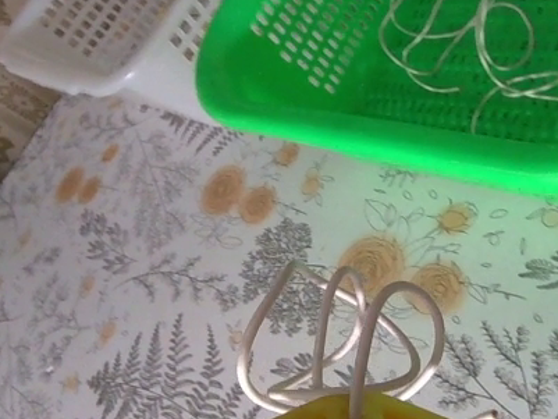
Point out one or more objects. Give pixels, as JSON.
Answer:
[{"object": "cream cable", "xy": [365, 348]}]

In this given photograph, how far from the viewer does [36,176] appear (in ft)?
1.97

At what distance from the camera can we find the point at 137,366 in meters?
0.37

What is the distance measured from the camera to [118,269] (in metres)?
0.43

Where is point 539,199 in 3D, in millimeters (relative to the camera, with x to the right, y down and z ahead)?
(125, -5, 248)

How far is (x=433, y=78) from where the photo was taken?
0.32 metres

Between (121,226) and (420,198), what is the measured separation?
10.36 inches

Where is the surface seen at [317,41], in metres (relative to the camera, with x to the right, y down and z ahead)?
(0.025, -0.104, 0.337)

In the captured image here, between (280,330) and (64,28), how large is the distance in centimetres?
37.5

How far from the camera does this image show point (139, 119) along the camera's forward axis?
1.712 ft

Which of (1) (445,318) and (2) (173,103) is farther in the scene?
(2) (173,103)

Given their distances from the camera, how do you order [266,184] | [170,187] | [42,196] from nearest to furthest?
1. [266,184]
2. [170,187]
3. [42,196]

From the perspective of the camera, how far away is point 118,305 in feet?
1.35

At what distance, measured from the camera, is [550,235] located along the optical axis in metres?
0.24

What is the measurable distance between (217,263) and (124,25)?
0.31 metres

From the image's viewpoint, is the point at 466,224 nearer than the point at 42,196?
Yes

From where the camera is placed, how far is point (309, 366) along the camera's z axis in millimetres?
286

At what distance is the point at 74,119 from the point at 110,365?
31.7 cm
